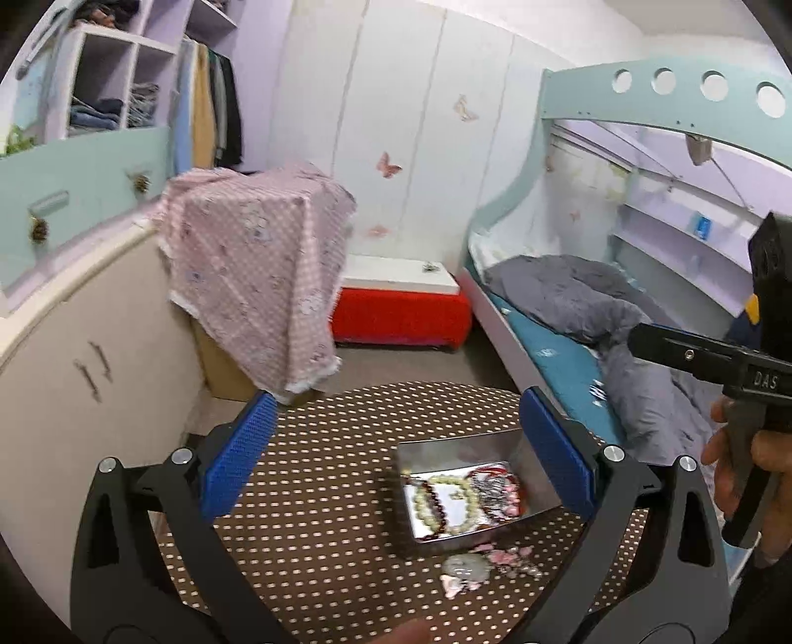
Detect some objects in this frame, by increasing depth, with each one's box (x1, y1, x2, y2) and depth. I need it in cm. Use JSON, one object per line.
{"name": "metal box", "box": [395, 429, 560, 556], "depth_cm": 28.3}
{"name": "hanging clothes", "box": [192, 43, 216, 168], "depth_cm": 77.4}
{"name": "pink checkered cloth", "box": [152, 164, 355, 401], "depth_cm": 81.8}
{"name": "hanging clothes", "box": [209, 50, 227, 165], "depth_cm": 83.3}
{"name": "cardboard box", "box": [191, 319, 257, 402], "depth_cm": 103.0}
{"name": "hanging clothes", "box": [217, 54, 243, 167], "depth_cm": 106.9}
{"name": "gray blanket", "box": [485, 256, 720, 465], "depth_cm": 133.4}
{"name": "red storage bench", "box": [332, 256, 472, 349], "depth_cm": 139.3}

